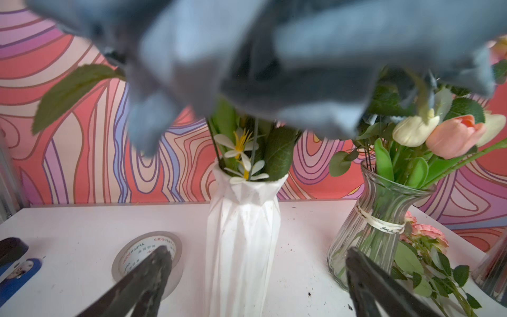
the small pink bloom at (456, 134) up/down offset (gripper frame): 0.025 m up
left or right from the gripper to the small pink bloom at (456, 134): right
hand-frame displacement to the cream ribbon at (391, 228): 0.210 m to the right, 0.127 m down and 0.133 m forward
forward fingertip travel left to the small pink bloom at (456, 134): 0.106 m
